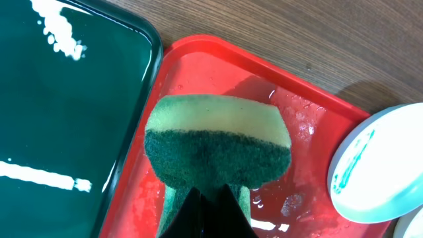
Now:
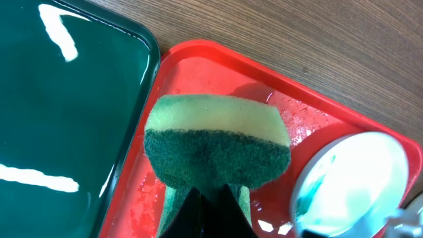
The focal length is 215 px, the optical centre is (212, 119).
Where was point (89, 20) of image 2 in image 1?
[91, 14]
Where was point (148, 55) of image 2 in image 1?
[150, 51]
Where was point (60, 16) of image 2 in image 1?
[62, 10]
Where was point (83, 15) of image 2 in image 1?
[84, 9]
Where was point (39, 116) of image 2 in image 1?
[41, 111]
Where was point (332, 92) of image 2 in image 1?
[335, 88]
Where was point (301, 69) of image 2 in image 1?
[304, 65]
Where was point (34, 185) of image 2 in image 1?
[35, 183]
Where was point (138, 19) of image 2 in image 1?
[140, 13]
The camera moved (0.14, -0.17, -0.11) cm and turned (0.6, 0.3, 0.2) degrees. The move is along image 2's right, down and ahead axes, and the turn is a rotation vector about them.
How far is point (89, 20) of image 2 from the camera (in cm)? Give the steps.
Match in image 1: (91, 14)
Lens distortion: small
With the camera's turn undone = (91, 14) rotated by (-0.6, -0.3, -0.2) degrees = (90, 17)
Parallax in y = 17 - 20 = -3 px, too small to triangulate
Depth ~ 17.9 cm
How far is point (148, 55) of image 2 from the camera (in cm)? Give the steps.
Match in image 1: (150, 51)
Lens distortion: small
With the camera's turn undone = (150, 51) rotated by (-0.6, -0.3, -0.2) degrees = (149, 54)
Parallax in x = 149 - 148 = 1 px, too small to triangulate
Depth ~ 19.7 cm
